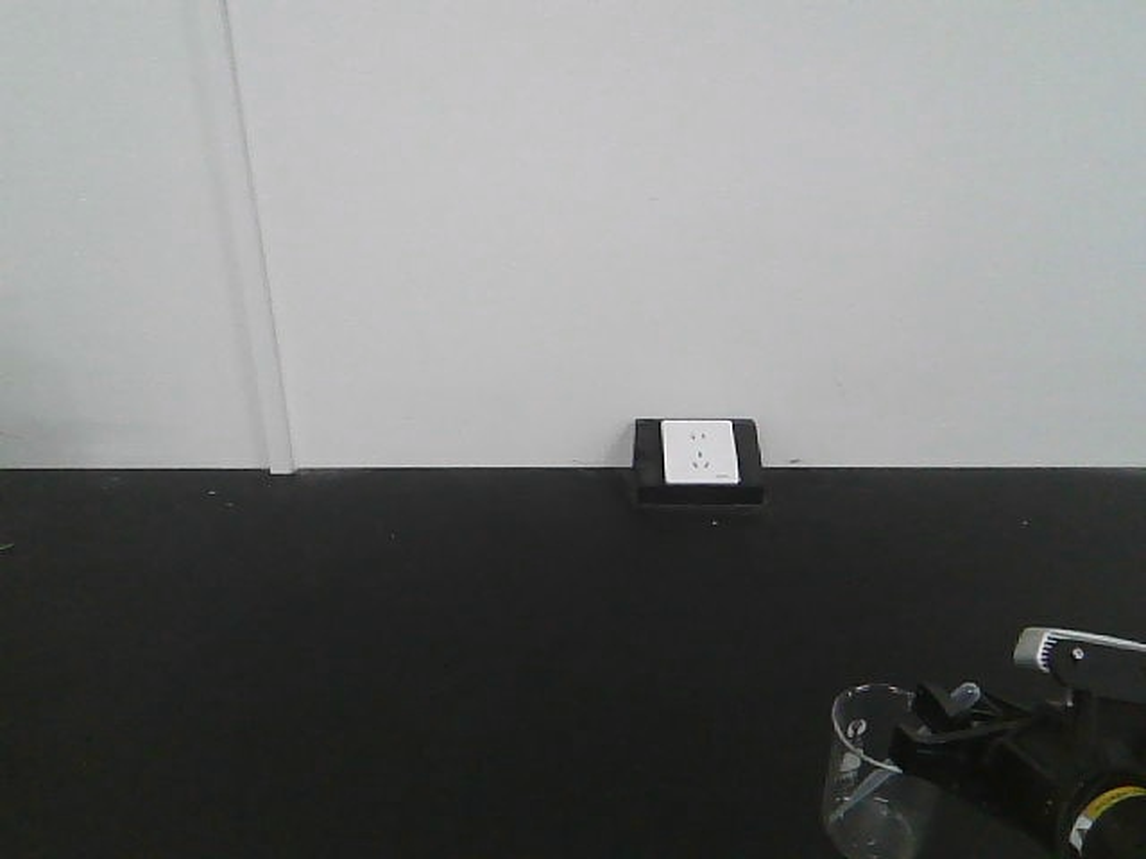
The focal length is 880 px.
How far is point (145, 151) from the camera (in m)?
0.945
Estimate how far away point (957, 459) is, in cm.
111.5
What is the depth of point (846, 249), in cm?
99.6
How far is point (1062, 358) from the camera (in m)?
1.051
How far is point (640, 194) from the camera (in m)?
0.965
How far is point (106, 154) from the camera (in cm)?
94.0
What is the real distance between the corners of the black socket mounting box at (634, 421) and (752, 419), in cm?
14.3
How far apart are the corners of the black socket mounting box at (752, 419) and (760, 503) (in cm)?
11.3
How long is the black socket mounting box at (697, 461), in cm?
14.8
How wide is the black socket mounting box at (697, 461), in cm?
10.5
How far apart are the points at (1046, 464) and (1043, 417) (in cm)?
6.3
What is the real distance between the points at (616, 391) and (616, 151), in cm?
27.9
